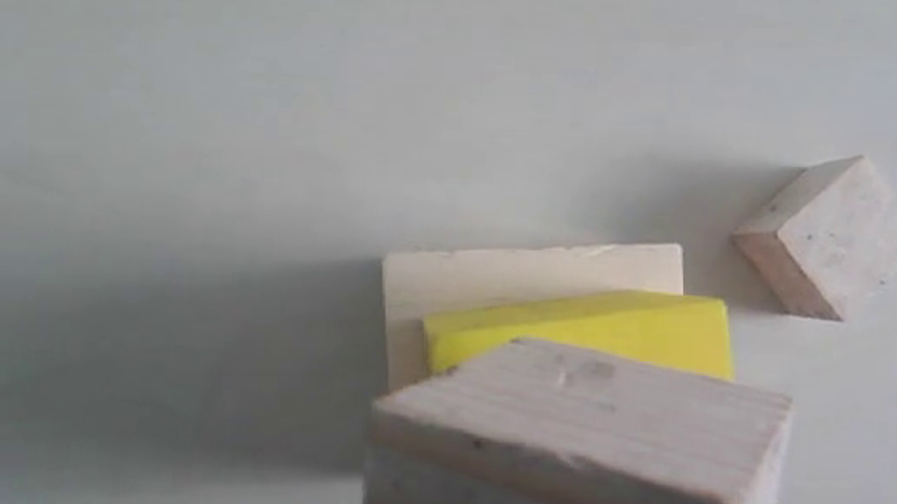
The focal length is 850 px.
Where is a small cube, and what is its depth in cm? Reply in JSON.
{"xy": [831, 237], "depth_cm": 27.8}
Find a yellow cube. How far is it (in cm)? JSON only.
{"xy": [666, 329], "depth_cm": 17.0}
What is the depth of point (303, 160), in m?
0.287
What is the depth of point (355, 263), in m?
0.293
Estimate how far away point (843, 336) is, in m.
0.324
